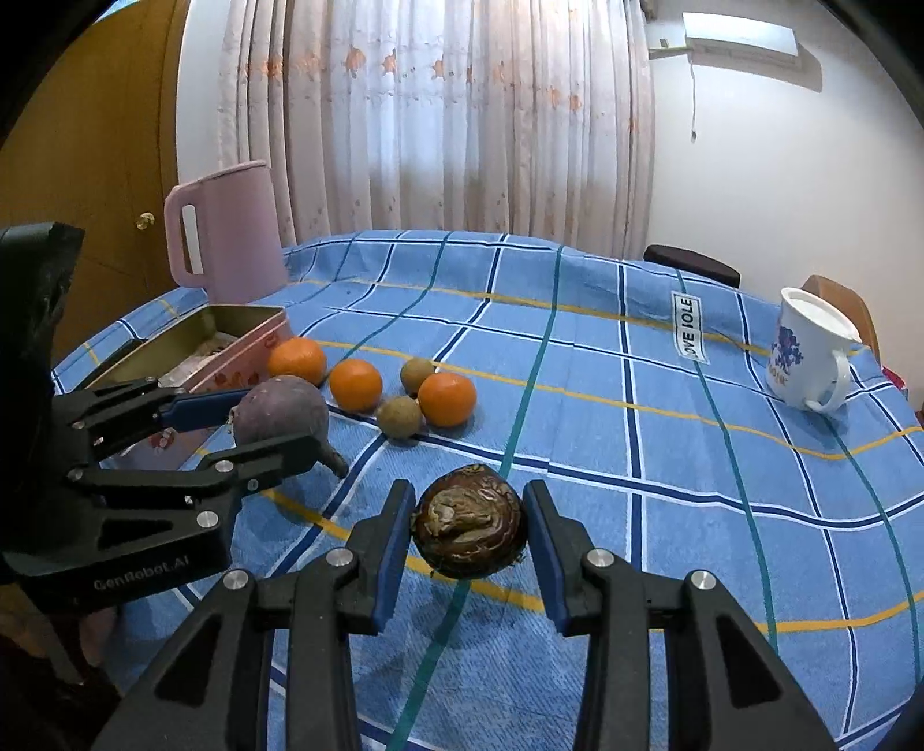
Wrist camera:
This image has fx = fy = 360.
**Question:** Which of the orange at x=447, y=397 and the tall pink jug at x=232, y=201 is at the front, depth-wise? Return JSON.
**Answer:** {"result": "orange"}

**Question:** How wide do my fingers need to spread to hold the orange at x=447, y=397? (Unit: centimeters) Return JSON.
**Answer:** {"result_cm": 3.5}

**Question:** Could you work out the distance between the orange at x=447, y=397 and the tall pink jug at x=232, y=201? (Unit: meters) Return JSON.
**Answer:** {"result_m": 0.450}

